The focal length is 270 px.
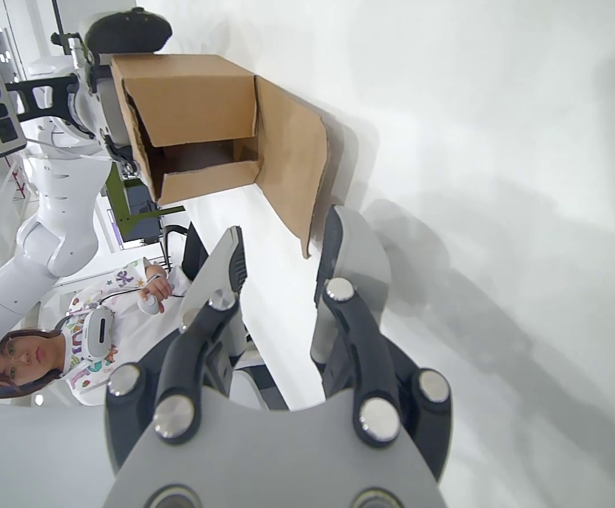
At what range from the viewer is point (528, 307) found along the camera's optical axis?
0.245 ft

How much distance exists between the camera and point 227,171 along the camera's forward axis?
0.606 ft

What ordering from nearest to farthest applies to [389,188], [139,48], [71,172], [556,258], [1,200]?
[556,258], [389,188], [139,48], [71,172], [1,200]

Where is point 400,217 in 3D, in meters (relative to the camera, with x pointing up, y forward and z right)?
(0.014, 0.103, 0.035)

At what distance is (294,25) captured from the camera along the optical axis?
0.12 meters

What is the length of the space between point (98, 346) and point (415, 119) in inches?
39.84

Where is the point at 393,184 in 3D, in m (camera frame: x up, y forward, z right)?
(0.026, 0.100, 0.032)

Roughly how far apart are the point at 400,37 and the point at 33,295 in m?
0.68

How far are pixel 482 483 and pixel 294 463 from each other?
0.336ft

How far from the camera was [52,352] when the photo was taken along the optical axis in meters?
0.73

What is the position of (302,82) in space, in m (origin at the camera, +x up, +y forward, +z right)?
(0.084, 0.125, -0.003)

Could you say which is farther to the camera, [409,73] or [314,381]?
[314,381]

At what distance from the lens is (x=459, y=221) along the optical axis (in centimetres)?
8.4

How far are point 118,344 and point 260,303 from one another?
29.70 inches

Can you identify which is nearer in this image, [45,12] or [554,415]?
[554,415]

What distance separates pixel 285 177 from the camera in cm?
16.0

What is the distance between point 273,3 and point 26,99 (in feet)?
0.80

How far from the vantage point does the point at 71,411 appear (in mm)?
401

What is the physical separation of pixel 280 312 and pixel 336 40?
221 millimetres

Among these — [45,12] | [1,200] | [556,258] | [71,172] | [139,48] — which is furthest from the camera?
[1,200]

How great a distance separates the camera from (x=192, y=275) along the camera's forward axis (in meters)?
0.94

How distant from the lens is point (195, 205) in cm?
49.9

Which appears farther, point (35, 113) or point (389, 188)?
point (35, 113)
